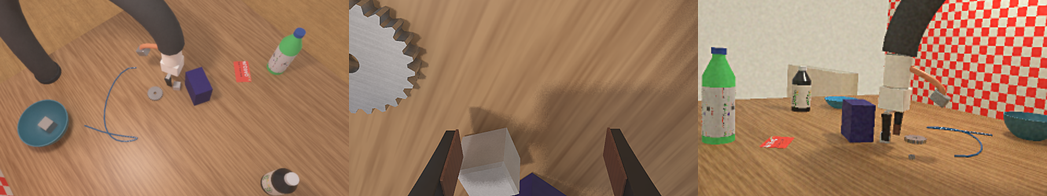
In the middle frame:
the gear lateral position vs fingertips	6 centimeters left
